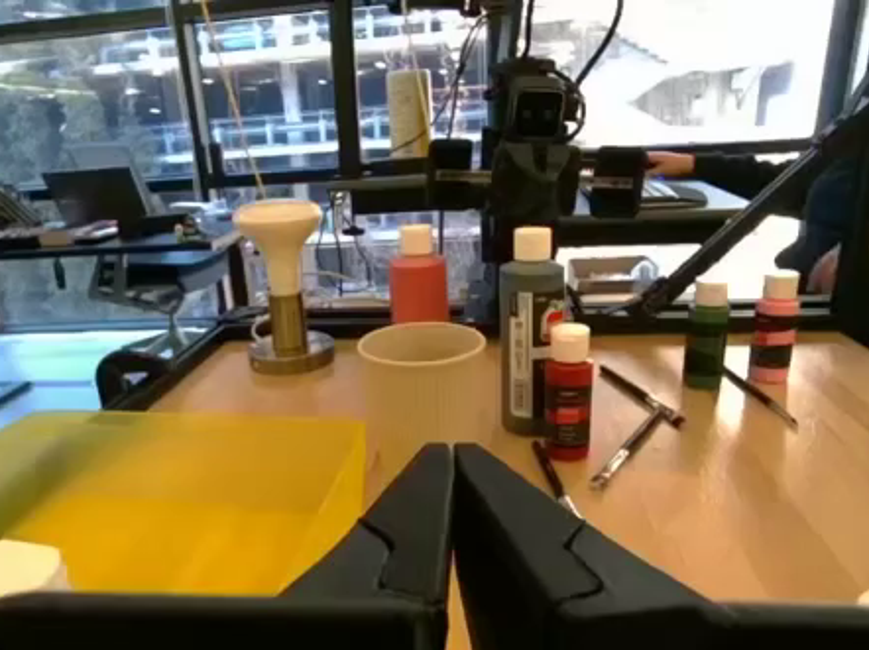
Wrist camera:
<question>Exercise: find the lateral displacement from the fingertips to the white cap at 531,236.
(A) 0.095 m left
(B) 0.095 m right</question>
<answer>B</answer>
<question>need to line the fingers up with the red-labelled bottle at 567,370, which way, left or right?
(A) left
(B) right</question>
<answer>B</answer>
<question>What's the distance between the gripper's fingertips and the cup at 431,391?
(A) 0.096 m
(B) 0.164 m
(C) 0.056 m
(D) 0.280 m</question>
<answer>D</answer>
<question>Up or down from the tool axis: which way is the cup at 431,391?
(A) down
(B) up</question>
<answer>A</answer>
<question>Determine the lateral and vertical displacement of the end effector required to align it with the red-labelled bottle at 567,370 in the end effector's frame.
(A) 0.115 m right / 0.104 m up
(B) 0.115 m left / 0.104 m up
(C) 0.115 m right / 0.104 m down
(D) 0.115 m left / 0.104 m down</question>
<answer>C</answer>
